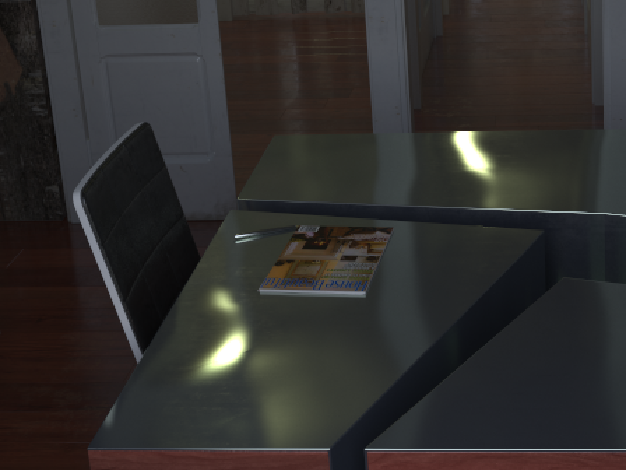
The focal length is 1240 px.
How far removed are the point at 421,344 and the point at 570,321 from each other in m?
0.29

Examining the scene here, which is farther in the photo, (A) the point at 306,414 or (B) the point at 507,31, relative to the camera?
(B) the point at 507,31

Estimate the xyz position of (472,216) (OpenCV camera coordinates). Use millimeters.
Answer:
(368, -41, 2859)

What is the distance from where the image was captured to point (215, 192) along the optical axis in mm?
4535

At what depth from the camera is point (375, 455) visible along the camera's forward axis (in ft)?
6.69

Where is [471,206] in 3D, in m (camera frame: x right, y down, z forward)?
(0.37, -0.06, 2.86)

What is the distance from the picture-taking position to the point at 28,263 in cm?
440

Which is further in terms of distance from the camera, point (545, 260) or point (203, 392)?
point (545, 260)

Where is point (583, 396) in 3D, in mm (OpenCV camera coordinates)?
(455, 272, 2104)

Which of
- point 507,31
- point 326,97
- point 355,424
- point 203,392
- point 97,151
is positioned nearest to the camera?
point 355,424

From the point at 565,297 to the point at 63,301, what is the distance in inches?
83.3

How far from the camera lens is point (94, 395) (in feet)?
11.7

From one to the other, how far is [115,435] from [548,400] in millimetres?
718

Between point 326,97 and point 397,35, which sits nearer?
point 397,35

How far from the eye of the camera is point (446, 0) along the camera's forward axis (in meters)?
6.94

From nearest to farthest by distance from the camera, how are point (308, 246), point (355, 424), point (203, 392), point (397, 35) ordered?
point (355, 424)
point (203, 392)
point (308, 246)
point (397, 35)

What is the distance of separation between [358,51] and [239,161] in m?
1.57

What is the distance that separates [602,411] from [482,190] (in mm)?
963

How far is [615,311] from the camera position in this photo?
235 centimetres

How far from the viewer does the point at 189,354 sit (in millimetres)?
2369

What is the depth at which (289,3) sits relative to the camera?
7167 millimetres

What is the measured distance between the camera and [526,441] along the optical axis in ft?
6.59

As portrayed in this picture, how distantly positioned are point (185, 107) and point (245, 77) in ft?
5.79
